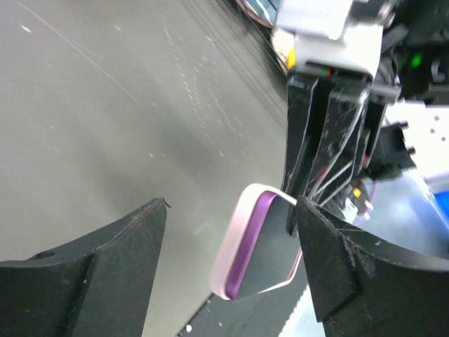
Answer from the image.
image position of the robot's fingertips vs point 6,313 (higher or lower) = Higher.
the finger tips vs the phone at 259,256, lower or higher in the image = Higher.
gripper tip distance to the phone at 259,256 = 53 mm.
